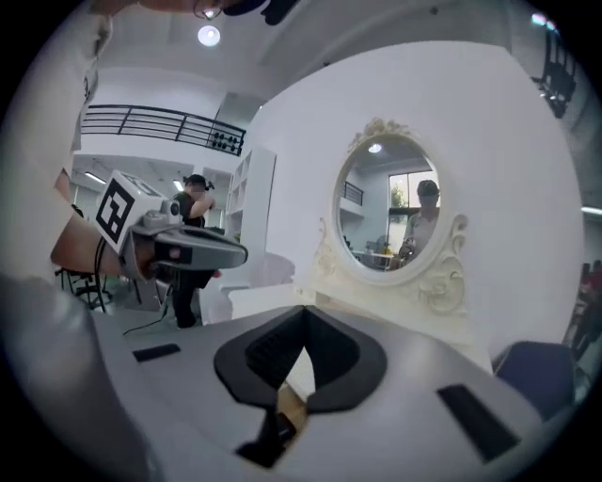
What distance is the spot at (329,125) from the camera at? ~70.7 cm
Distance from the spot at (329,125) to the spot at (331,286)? ~87.9 cm
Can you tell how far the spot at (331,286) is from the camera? ~58.9 cm
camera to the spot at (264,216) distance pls ~119.0 cm
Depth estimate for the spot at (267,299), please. ~60.3 cm
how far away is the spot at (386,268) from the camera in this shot ~45.4 cm
